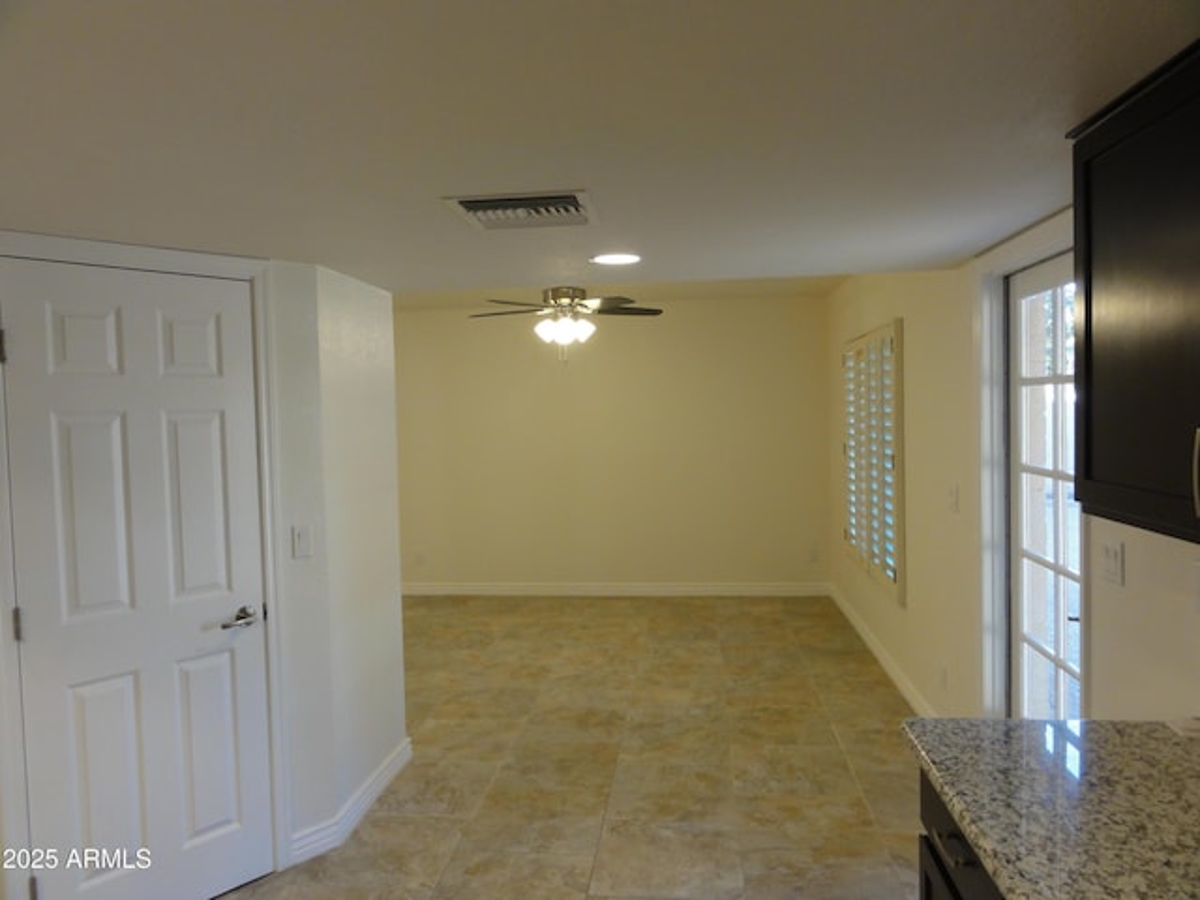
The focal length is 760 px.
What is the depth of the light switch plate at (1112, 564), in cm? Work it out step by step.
Edges: (1113, 541), (1114, 584)
Physical span ≈ 11.3 cm
Apparent span = √((1114 - 1113)² + (584 - 541)²) = 43 px
Distance = focal length · physical span / apparent span = 760 · 11.3 / 43 = 199.7 cm
